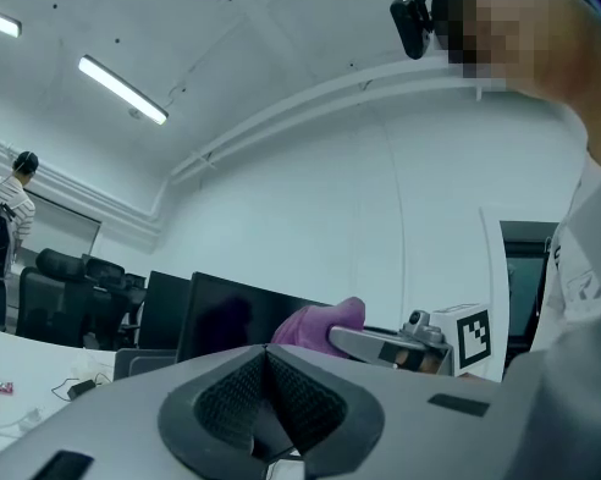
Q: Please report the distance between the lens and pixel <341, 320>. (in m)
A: 0.204
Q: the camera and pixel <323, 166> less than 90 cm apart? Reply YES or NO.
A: NO
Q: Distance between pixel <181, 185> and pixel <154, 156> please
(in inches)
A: 29.9
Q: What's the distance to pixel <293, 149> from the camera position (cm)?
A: 198.3
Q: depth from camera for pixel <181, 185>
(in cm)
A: 312.7
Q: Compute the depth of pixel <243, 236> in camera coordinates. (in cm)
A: 183.8
